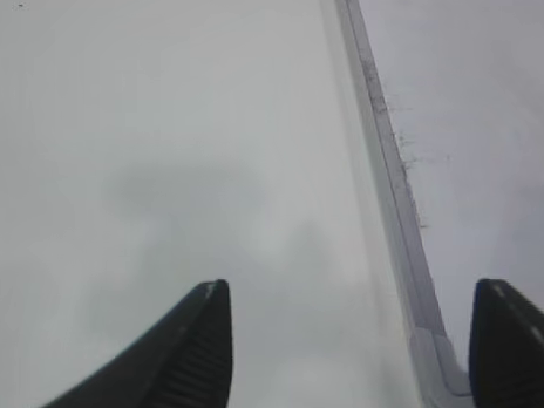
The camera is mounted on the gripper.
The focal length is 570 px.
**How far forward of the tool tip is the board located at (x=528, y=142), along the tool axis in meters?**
0.282

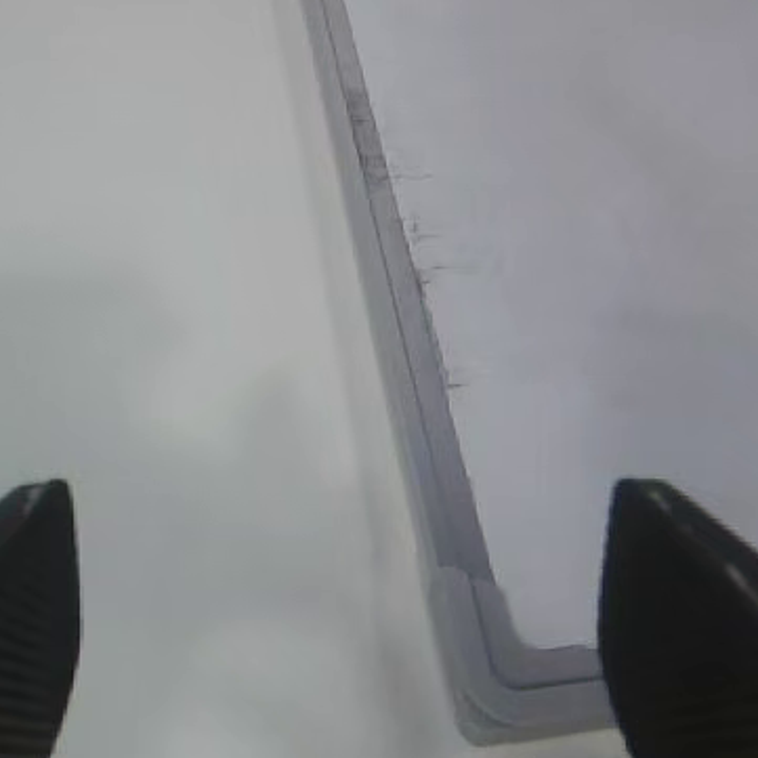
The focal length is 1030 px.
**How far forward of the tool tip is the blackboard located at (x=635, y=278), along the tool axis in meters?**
0.264

